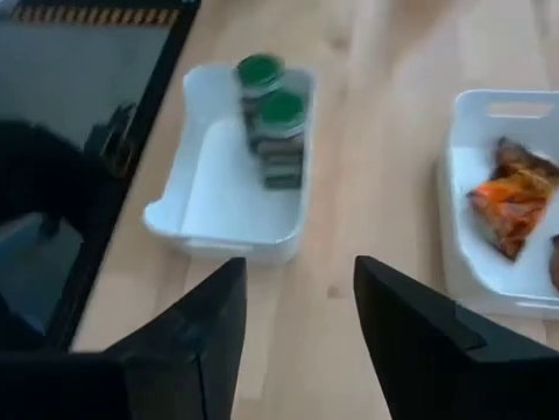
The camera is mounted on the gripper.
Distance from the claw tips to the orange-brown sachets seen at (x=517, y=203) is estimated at 334 millimeters.
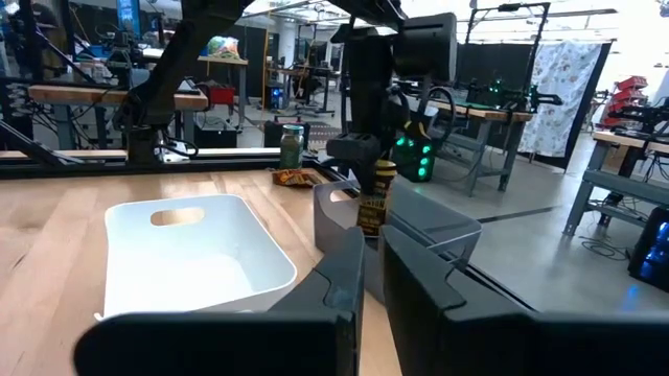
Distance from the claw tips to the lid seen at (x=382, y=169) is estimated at 379 millimeters.
